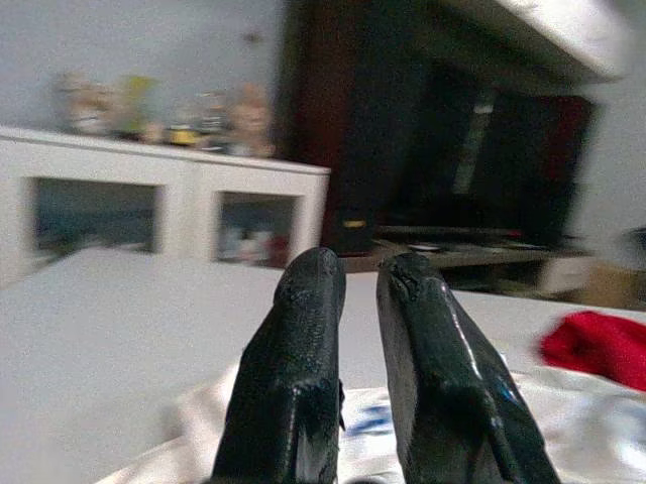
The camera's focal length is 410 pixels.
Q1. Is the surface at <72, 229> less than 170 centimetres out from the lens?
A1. yes

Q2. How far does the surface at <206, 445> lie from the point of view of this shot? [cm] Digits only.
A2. 26

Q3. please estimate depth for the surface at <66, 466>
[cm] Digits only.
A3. 24

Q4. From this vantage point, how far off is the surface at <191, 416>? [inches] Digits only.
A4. 11

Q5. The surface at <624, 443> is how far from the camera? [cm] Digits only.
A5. 27

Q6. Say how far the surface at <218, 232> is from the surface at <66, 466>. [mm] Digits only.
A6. 798

